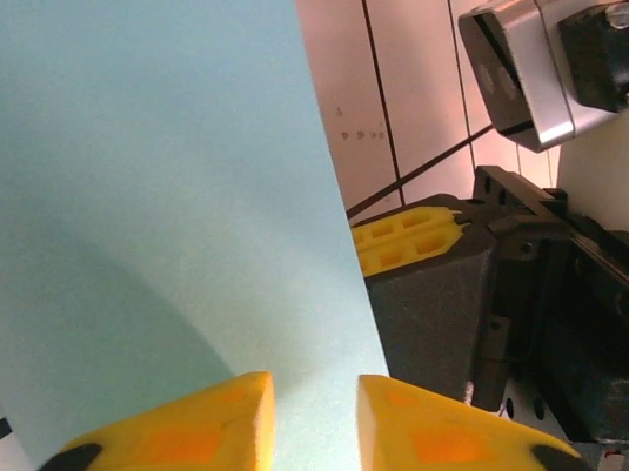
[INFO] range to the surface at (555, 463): 0.061 m
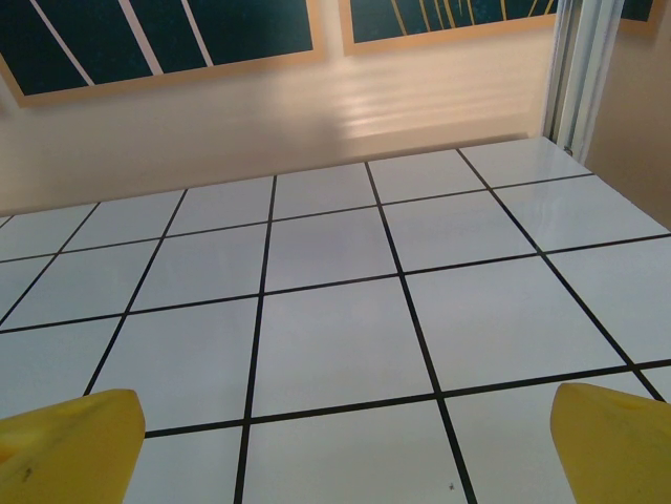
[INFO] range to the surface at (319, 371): 0.234 m
